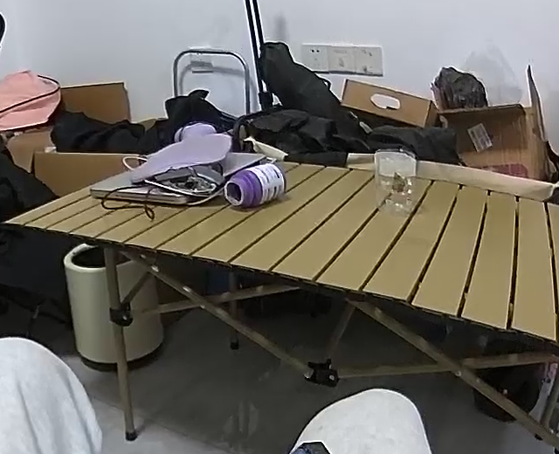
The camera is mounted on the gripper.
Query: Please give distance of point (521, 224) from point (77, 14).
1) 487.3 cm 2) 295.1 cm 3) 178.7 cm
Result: 3) 178.7 cm
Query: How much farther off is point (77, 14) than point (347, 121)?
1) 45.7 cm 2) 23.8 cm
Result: 1) 45.7 cm
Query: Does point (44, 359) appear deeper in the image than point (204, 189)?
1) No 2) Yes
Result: 1) No
